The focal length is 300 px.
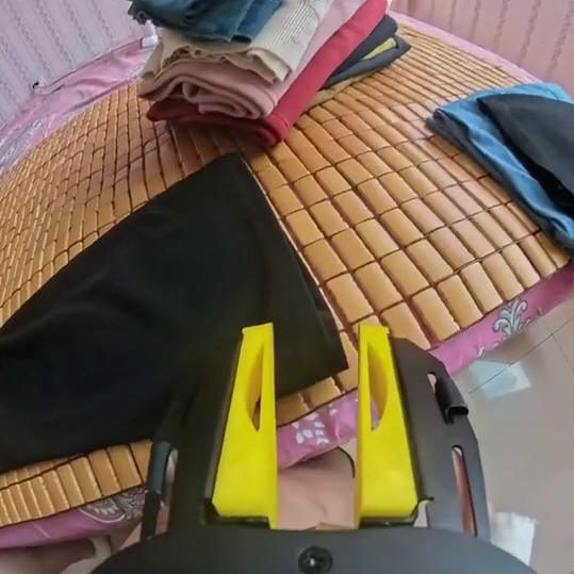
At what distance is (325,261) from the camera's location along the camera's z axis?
0.226 metres

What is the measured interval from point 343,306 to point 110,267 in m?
0.211

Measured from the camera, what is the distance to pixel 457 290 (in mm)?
194

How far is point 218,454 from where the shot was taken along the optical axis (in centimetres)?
6.5

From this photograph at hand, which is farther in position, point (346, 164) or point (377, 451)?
point (346, 164)

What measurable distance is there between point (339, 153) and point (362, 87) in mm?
168

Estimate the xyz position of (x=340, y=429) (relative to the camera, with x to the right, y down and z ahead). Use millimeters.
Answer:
(37, 100, 191)

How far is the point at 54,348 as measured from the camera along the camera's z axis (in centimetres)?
22.0

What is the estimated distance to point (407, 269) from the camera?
0.687 feet

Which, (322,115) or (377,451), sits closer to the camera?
(377,451)

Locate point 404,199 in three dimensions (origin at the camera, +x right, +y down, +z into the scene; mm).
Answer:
(100, -78, 241)

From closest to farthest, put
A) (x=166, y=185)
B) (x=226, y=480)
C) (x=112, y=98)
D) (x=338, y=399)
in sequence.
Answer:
(x=226, y=480), (x=338, y=399), (x=166, y=185), (x=112, y=98)

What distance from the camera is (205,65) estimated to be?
0.238m

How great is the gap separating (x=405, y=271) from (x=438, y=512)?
0.183 meters

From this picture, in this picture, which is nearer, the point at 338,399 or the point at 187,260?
the point at 338,399

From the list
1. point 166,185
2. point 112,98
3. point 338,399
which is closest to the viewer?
point 338,399

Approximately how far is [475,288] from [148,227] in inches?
11.27

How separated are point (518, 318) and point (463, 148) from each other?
0.180 metres

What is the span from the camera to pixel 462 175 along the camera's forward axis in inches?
9.70

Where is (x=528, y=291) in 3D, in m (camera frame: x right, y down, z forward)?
(0.193, -0.002, 0.190)

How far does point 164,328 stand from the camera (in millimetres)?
213

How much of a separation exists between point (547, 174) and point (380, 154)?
6.50 inches

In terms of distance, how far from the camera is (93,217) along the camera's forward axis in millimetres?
328
